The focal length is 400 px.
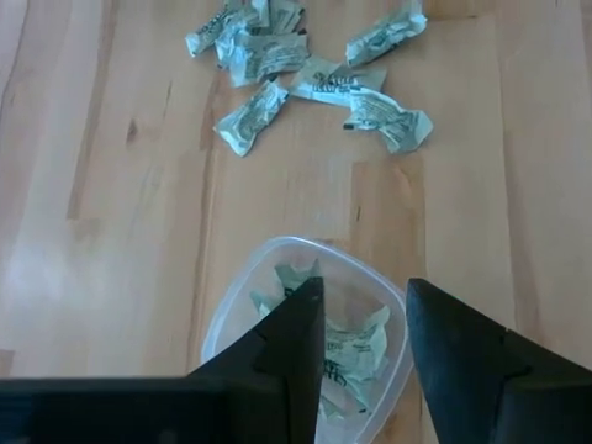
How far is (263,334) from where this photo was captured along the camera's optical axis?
0.073m

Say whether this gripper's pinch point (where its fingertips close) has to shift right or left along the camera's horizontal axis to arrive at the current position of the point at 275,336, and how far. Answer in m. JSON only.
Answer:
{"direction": "left", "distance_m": 0.023}

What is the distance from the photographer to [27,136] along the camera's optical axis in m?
0.350

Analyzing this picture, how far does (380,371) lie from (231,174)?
6.09 inches

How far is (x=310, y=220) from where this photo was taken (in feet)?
0.796

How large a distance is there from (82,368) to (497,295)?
26.3cm

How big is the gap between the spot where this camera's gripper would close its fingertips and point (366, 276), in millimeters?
116

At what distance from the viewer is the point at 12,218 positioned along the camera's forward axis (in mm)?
331

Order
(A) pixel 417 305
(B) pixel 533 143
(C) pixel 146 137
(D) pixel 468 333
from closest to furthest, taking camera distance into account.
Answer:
1. (D) pixel 468 333
2. (A) pixel 417 305
3. (B) pixel 533 143
4. (C) pixel 146 137

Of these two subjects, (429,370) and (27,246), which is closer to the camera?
(429,370)

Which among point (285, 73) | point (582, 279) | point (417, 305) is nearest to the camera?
point (417, 305)

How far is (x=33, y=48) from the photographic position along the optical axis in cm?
37.7

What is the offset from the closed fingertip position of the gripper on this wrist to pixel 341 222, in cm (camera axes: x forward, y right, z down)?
(12.7, 0.7, -2.0)

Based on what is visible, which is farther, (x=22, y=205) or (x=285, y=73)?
(x=22, y=205)

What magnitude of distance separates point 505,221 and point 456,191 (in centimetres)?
3.0

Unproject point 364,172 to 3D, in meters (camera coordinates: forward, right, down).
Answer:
(0.238, 0.042, -0.030)

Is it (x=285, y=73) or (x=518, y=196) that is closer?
(x=518, y=196)

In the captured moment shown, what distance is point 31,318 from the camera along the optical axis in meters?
0.299

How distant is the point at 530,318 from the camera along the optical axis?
0.188 metres

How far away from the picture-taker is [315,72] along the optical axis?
263 mm

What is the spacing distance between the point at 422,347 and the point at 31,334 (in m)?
0.302

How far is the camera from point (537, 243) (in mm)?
195

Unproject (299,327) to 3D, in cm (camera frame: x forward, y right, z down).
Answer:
(7.5, 0.1, 2.0)

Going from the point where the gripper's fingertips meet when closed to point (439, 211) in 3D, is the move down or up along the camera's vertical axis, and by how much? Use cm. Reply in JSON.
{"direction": "up", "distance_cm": 2.6}

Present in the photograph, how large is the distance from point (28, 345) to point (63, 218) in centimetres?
9.2

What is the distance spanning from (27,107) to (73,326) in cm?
19.9

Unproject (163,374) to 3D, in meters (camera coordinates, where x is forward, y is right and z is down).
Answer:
(0.252, -0.081, 0.094)
